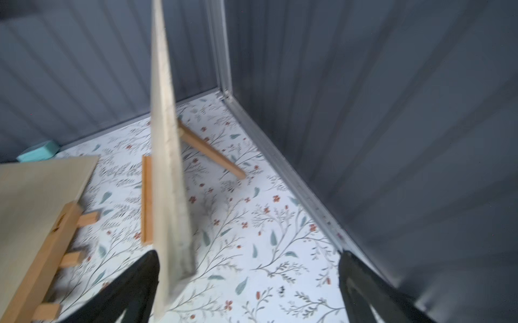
**Question:** Robot, how far are your fingertips from the wooden easel near (146,211) (centimeters)?
**Answer:** I estimate 33.8 centimetres.

